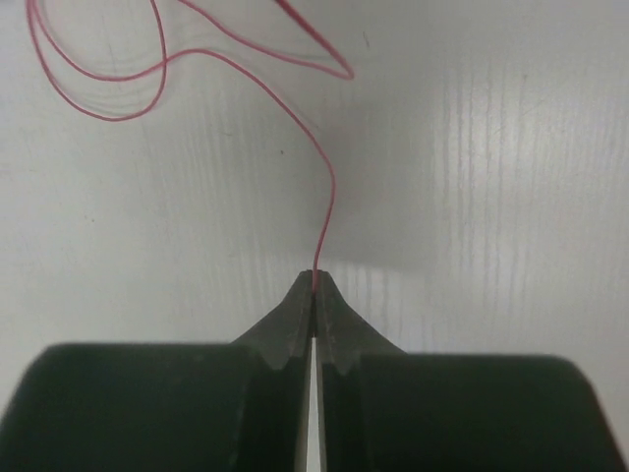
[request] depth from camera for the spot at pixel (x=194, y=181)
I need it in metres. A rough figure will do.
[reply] 0.18
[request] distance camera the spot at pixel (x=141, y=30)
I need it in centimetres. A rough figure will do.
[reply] 16
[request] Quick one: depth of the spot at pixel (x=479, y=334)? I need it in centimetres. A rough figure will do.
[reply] 17
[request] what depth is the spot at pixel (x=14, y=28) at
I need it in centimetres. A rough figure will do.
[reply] 17
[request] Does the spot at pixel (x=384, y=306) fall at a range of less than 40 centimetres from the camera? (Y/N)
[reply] Y
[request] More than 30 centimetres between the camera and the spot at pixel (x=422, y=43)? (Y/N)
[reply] N
